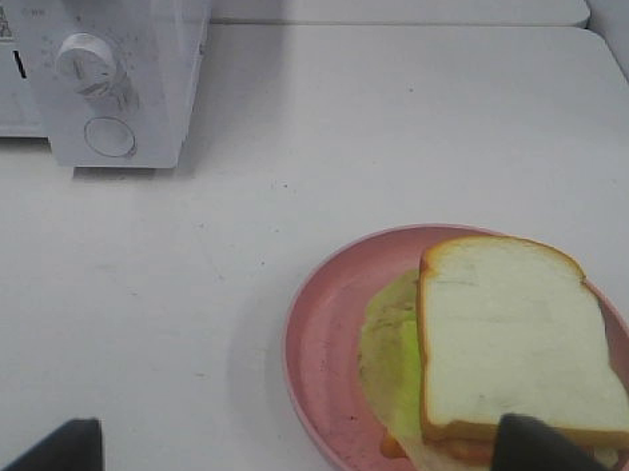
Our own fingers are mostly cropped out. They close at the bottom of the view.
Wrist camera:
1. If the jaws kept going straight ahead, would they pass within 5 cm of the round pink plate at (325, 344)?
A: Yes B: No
B
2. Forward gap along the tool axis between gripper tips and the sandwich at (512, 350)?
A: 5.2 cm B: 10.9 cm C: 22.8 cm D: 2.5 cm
C
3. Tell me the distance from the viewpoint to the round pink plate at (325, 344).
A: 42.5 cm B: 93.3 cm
A
